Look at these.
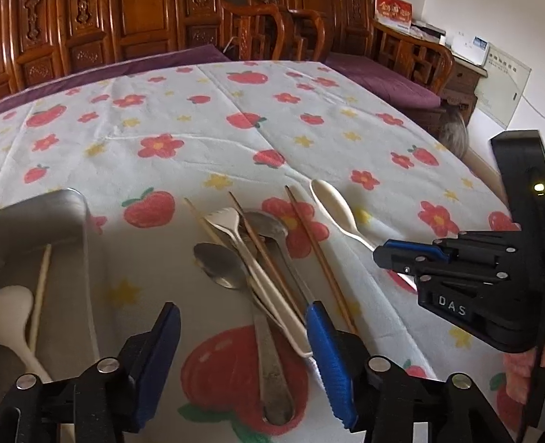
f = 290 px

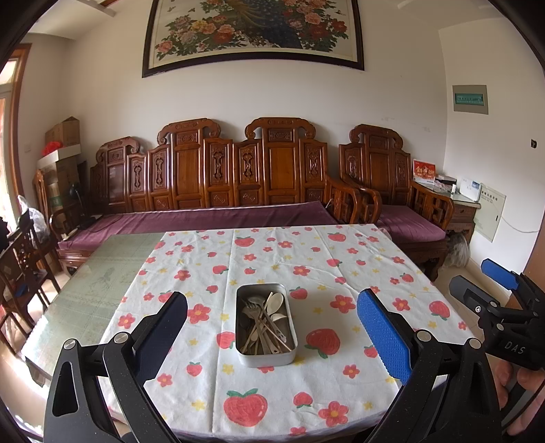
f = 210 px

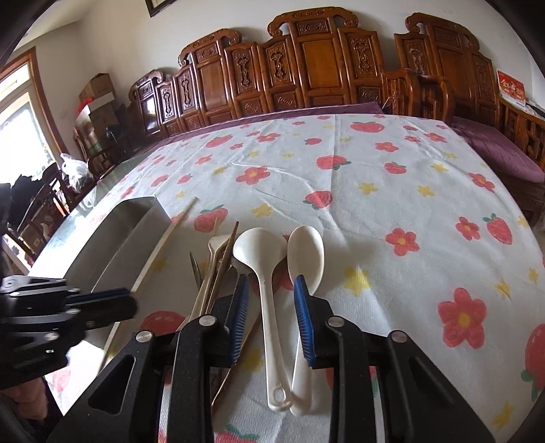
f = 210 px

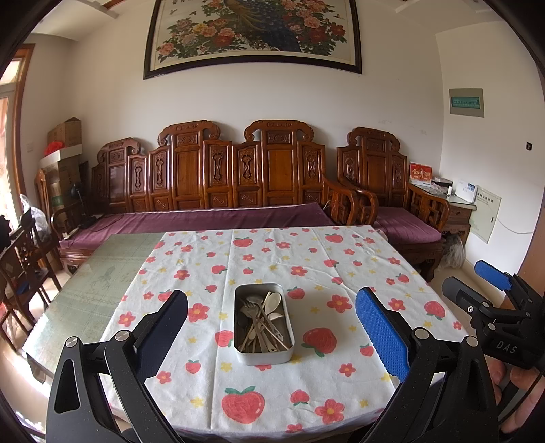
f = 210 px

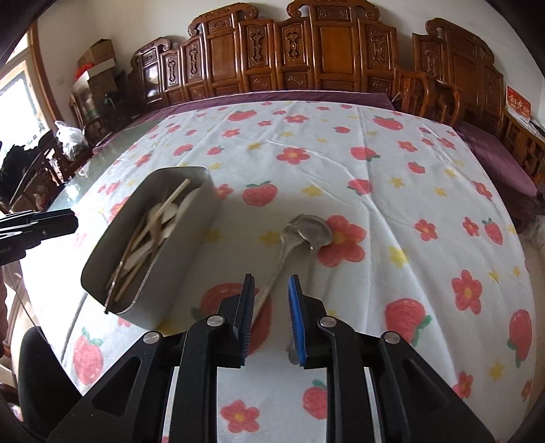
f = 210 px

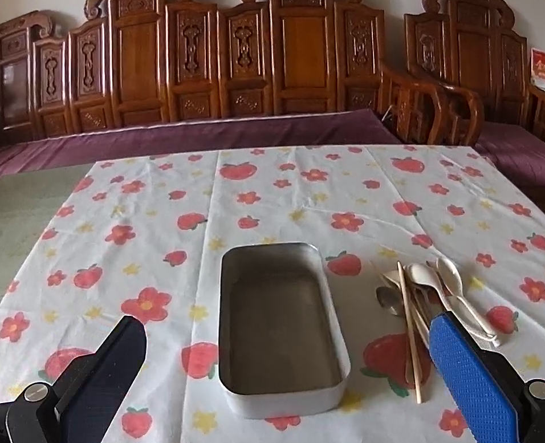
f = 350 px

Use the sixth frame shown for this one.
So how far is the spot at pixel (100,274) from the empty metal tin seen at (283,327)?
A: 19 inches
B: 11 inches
B
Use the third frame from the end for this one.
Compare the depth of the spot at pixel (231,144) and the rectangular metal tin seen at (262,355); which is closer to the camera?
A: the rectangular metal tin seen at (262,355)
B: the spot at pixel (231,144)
A
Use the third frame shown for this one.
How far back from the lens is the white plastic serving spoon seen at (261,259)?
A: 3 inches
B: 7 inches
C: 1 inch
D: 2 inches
B
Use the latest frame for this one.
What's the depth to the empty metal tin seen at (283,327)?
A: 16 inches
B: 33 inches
A
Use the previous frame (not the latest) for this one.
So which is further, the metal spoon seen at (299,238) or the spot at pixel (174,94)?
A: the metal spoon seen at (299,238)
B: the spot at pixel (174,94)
B
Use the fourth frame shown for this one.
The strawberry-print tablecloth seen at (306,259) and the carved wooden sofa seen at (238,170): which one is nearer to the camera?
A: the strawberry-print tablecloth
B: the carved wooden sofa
A
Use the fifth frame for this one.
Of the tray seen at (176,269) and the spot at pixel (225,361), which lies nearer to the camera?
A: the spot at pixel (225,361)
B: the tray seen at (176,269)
A
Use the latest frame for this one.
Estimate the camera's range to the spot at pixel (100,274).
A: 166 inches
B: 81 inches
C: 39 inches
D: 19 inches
D
